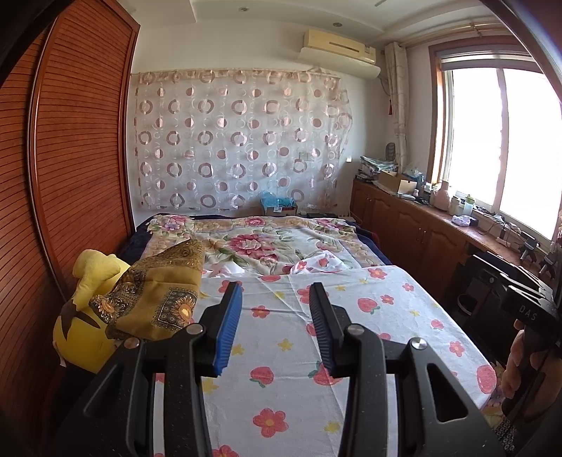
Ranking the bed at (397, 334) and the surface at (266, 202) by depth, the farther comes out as the surface at (266, 202).
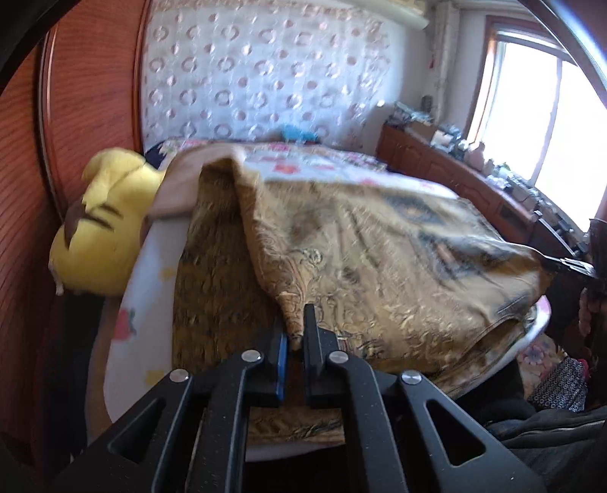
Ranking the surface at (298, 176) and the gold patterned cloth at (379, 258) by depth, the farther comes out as the surface at (298, 176).
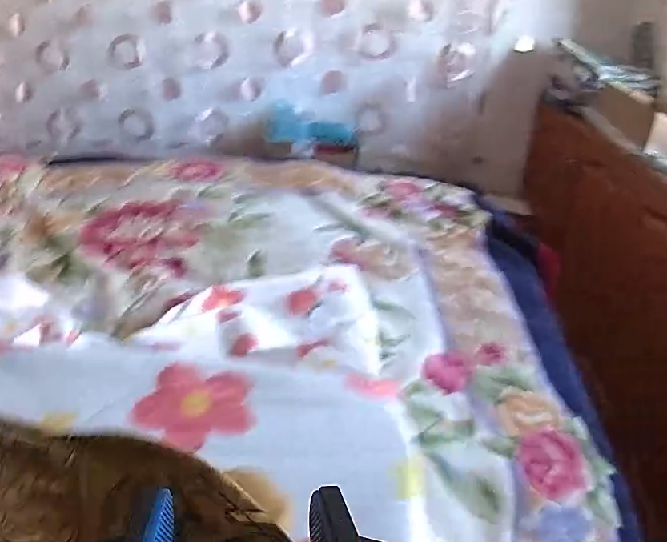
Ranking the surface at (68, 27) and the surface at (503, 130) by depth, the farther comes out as the surface at (503, 130).
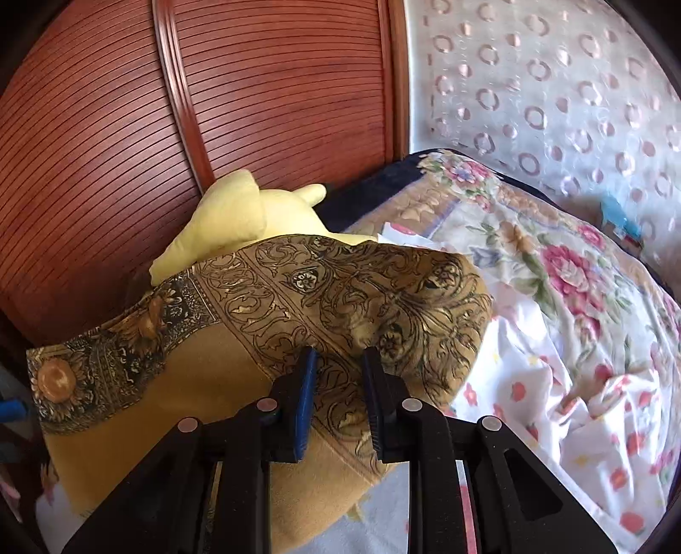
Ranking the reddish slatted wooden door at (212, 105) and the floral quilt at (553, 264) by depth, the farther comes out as the floral quilt.
